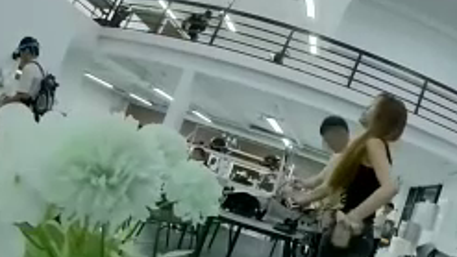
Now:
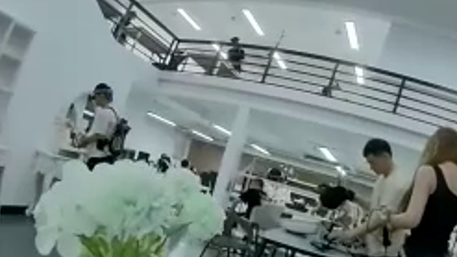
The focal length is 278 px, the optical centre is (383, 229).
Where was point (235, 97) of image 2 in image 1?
[181, 59]
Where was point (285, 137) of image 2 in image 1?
[230, 105]
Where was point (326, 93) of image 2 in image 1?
[278, 61]
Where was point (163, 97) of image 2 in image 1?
[101, 55]
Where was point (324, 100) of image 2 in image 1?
[276, 68]
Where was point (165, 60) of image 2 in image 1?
[108, 15]
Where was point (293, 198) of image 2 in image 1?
[235, 170]
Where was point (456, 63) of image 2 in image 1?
[414, 43]
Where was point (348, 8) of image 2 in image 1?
out of view
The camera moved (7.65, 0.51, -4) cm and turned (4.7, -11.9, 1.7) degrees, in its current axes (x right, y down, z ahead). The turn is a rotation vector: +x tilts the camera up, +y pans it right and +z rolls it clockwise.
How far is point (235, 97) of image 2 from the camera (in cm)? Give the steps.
Same point in image 1: (181, 59)
Lens distortion: too large to triangulate
Depth ≈ 424.8 cm
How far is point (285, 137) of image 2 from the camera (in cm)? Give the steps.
Same point in image 1: (230, 105)
Lens distortion: too large to triangulate
Depth ≈ 497.9 cm
